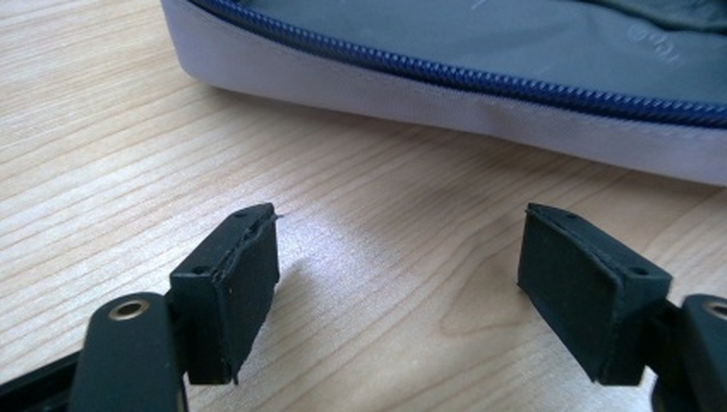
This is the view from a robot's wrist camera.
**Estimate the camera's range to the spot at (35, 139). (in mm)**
Roughly 138 mm.

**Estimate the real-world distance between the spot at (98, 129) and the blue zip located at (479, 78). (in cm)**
Roughly 13.8 cm.

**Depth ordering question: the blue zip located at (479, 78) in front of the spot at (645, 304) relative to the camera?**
No.

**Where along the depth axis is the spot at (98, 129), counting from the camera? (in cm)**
Roughly 14.0 cm.

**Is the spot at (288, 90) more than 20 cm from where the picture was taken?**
No.

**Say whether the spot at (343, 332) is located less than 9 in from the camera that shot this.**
Yes.

